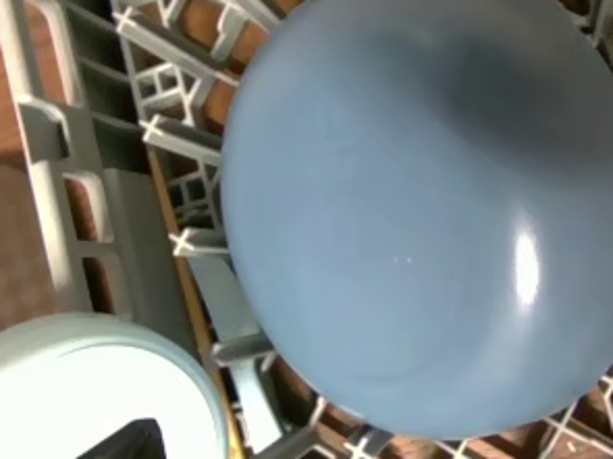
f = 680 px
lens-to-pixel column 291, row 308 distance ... 0.28 meters
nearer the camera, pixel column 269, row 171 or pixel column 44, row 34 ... Pixel column 269, row 171
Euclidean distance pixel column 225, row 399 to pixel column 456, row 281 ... 0.18 meters
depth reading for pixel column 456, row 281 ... 0.22 meters
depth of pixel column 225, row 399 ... 0.36 meters
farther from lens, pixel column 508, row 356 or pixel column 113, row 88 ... Pixel column 113, row 88
